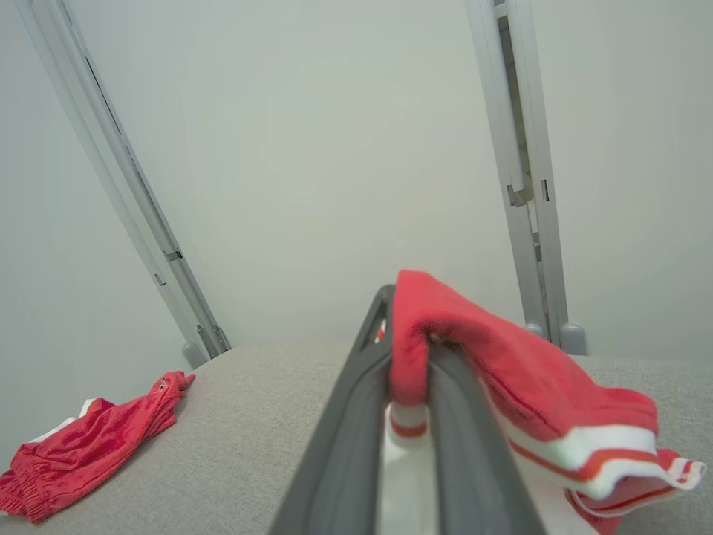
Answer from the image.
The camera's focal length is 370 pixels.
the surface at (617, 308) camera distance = 554 millimetres.
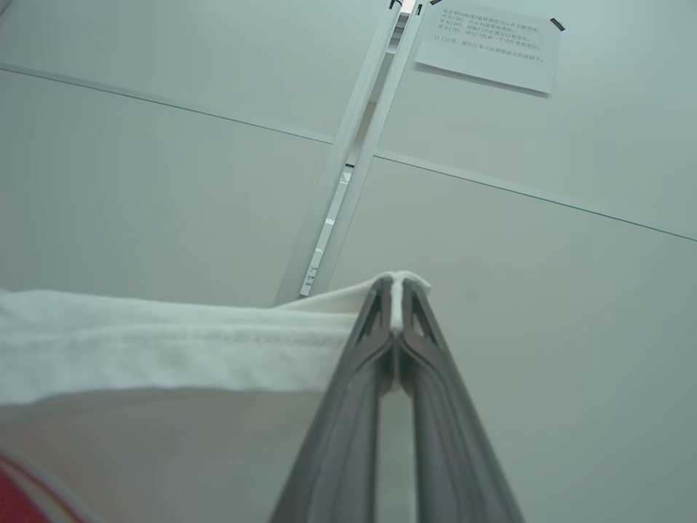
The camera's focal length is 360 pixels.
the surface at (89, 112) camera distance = 840 millimetres.
